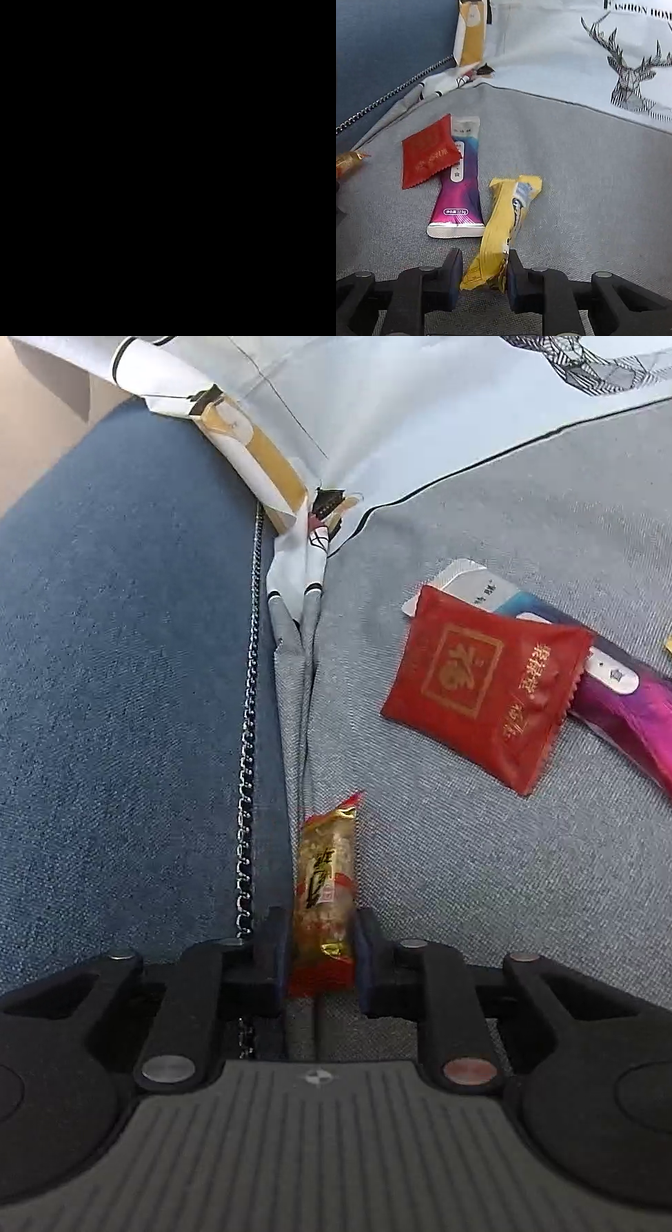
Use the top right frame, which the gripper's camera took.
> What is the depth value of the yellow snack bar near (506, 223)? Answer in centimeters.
15.3 centimeters
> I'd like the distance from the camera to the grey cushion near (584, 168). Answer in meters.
0.255 meters
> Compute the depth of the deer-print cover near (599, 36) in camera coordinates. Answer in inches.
16.2 inches
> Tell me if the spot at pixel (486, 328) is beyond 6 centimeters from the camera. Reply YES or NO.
YES
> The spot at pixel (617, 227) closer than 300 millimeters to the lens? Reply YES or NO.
YES
